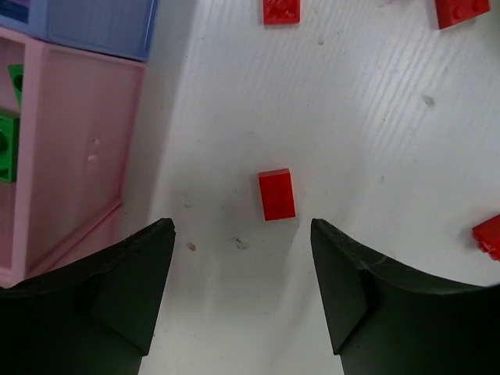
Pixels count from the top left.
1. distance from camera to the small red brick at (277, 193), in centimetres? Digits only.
15.5
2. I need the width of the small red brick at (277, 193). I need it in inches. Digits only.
0.6
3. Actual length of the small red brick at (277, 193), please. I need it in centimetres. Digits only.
2.5
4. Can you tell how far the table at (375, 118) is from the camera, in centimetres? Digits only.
14.9
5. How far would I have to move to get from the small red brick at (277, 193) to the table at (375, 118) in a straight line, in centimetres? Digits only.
6.0
